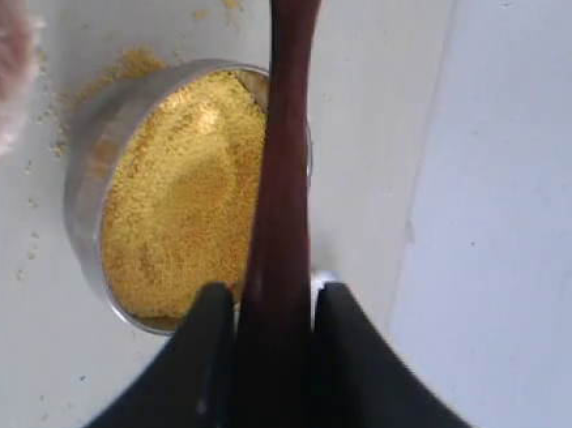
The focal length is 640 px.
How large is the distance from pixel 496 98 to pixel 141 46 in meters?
0.337

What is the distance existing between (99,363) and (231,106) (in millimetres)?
172

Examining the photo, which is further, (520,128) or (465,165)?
(465,165)

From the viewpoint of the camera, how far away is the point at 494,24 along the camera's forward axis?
1.770ft

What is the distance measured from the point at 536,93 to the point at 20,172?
0.405 metres

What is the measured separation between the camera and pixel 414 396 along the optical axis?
0.083 m

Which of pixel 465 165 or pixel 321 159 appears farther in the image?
pixel 465 165

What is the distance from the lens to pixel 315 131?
470 mm

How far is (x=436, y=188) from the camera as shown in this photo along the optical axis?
0.608 metres

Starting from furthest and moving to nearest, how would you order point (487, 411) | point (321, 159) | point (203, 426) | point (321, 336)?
point (487, 411)
point (321, 159)
point (321, 336)
point (203, 426)

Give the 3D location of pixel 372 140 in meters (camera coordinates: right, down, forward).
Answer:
(0.072, -0.061, 0.533)

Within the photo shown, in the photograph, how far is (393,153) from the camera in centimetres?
56.7

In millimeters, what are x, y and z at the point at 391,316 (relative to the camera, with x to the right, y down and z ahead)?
(106, 103, 667)

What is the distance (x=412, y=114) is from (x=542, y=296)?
0.189 meters

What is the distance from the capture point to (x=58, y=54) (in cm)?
29.9

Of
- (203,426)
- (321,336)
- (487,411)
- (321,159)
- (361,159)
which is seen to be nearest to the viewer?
(203,426)

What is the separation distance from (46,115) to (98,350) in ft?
0.482

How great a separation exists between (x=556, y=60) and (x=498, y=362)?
26.9cm

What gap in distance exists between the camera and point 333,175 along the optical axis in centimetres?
50.6

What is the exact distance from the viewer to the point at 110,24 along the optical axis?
0.314 m

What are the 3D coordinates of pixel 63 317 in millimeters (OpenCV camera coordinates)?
(-120, 56, 354)

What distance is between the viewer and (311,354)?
0.106 m

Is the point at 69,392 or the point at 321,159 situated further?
the point at 321,159
